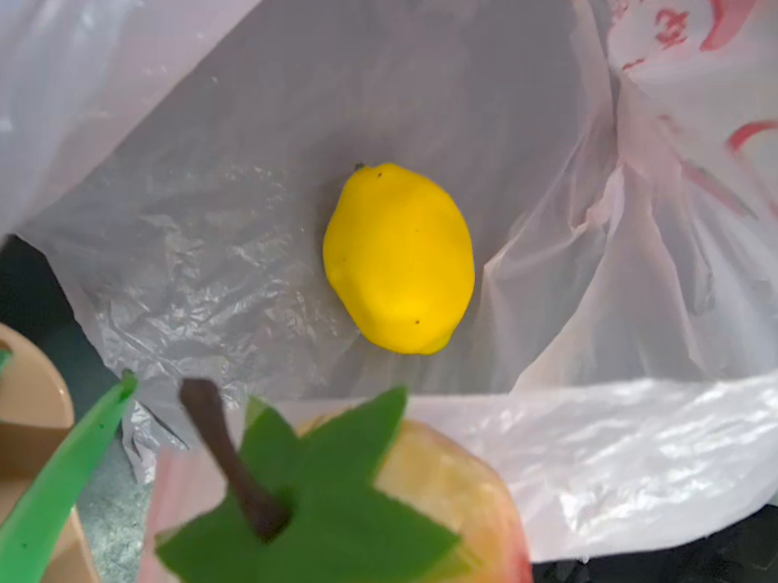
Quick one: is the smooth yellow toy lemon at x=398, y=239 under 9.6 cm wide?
Yes.

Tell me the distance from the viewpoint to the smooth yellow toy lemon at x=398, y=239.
~241 mm.

